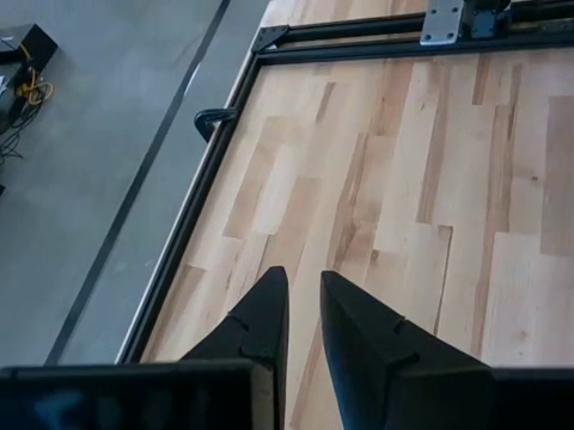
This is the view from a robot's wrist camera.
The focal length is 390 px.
**Question:** Let me know the depth of the spot at pixel column 116, row 123. I need it in cm. No need to be exact. Format: JSON
**Answer:** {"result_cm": 229}

**Question:** At what distance from the camera does the spot at pixel column 266, row 300 appear? I need it in cm. No need to be exact. Format: JSON
**Answer:** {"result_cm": 8}

**Question:** Need depth of the spot at pixel column 129, row 116 from the camera. I need it in cm. No need to be exact. Format: JSON
**Answer:** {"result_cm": 227}

